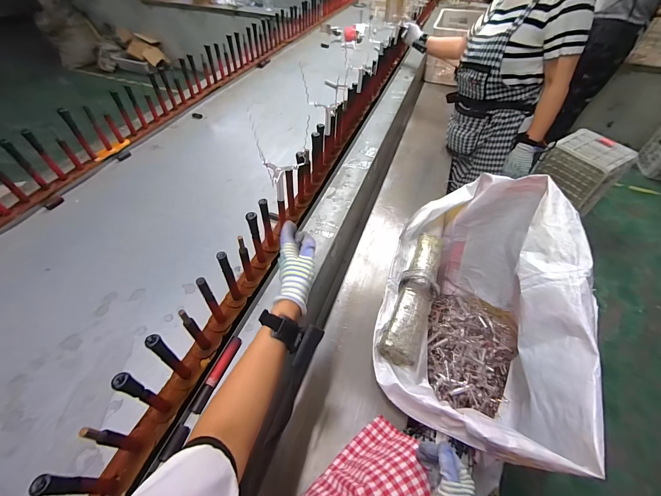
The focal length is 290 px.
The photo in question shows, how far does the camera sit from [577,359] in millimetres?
575

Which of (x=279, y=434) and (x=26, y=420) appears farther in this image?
(x=279, y=434)

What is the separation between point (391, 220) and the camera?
1.026 metres

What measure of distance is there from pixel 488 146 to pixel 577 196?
37.37 inches

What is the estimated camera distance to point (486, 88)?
1.084m

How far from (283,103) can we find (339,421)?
44.06 inches

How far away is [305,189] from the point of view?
784 millimetres

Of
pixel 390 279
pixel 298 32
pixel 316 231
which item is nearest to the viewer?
pixel 316 231

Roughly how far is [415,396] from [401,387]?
3.4 centimetres

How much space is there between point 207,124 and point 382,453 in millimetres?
1120

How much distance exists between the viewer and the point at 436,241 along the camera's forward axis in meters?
0.899

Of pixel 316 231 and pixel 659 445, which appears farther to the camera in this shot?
pixel 659 445

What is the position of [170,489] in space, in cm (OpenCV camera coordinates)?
(-13.7, 20.6, 24.8)

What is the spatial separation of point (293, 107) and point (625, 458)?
6.065 feet

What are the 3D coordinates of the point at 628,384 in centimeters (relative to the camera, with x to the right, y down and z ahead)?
(126.8, 58.3, 123.7)

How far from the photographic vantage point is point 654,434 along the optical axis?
1.153 m

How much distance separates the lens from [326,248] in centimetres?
70.0

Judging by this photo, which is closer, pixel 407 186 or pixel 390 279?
pixel 390 279

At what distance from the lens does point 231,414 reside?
0.358m

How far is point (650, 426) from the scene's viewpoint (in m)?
1.174

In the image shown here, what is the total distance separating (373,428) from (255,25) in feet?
5.590

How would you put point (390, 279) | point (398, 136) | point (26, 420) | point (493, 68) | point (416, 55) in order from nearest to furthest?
point (26, 420) → point (390, 279) → point (493, 68) → point (398, 136) → point (416, 55)

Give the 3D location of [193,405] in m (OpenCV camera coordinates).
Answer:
(-0.221, 0.254, 0.469)
